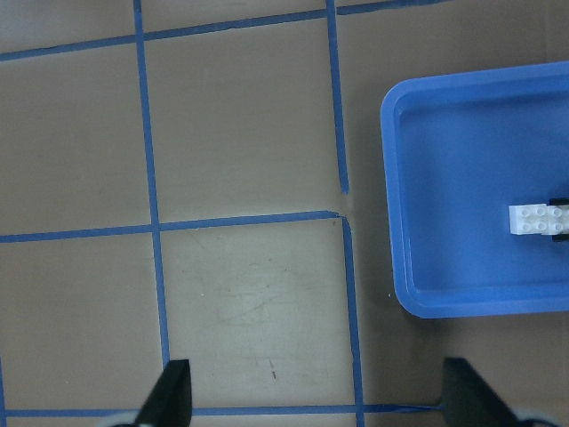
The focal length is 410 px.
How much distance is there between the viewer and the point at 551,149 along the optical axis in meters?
0.467

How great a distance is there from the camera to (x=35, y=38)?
541 mm

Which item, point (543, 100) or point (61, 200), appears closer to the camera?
point (543, 100)

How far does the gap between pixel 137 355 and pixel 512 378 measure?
46.0 cm

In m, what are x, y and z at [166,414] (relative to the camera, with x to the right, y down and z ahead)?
(-0.034, 0.056, 0.116)

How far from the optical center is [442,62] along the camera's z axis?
481 mm

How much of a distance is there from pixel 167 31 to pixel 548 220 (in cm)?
50.1

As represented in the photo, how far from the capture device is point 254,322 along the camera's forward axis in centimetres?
51.5

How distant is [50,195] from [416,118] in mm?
476

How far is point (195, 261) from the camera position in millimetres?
522

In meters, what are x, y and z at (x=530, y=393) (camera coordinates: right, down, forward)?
(0.283, 0.207, 0.477)

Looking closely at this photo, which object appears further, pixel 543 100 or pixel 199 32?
pixel 199 32

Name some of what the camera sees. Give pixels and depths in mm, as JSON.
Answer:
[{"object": "tray", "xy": [400, 267], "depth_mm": 459}]

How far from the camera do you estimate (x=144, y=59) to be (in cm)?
52.4

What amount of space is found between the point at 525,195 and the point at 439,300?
6.12 inches

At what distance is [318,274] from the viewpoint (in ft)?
1.650

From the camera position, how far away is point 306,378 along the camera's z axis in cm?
50.8
